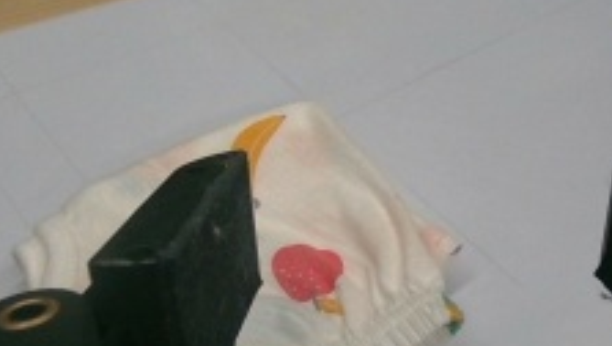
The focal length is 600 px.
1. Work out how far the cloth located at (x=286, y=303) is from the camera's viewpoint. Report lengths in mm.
222 millimeters from the camera.
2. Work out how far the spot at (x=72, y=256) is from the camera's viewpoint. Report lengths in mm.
236 millimeters from the camera.
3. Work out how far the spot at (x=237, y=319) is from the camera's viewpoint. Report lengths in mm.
101 millimeters from the camera.
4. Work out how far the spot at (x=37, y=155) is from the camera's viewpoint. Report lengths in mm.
292 millimeters from the camera.
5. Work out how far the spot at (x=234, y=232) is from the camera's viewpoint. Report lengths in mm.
101 millimeters from the camera.
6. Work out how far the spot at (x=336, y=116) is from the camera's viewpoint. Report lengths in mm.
324 millimeters from the camera.
